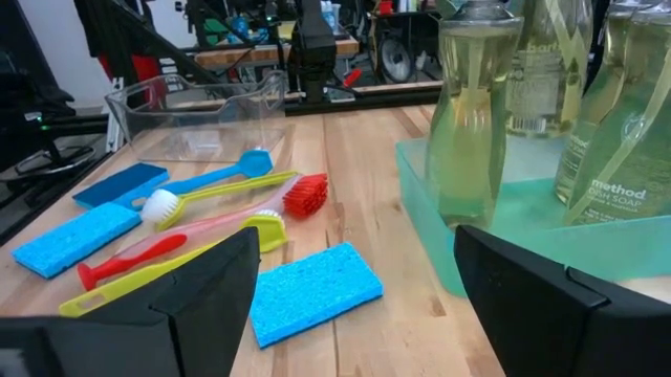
Prompt: Of the surface at x=483, y=268 and the surface at x=200, y=105, which has the smaller depth?
Response: The surface at x=483, y=268 is closer.

Prompt: Work out how far the surface at x=395, y=222 is from the camera's viewpoint.
Response: The depth is 373 millimetres.

Prompt: The surface at x=387, y=68 further away than the surface at x=540, y=174?
Response: Yes

Prompt: Tell me the distance from the viewpoint to the surface at x=649, y=28.
Response: It's 229 millimetres away.

Prompt: what depth is the surface at x=615, y=94 at
Response: About 261 millimetres from the camera.

